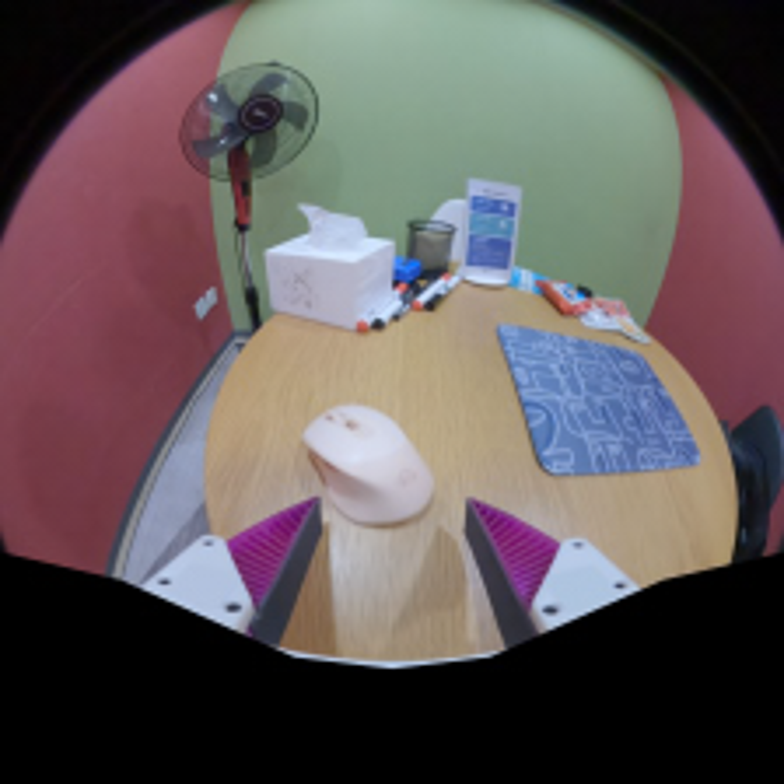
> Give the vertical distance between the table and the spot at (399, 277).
Its height is 2.5cm.
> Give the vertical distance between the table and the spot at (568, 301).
Its height is 2.2cm.
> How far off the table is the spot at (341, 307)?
Its height is 3.0cm.
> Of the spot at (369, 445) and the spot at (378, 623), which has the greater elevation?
It's the spot at (369, 445).
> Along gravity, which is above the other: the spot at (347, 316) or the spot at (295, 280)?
It's the spot at (295, 280).
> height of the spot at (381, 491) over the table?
Its height is 3.0cm.
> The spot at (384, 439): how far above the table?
It's 4.4cm up.
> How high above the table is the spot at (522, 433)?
Its height is 0.0cm.
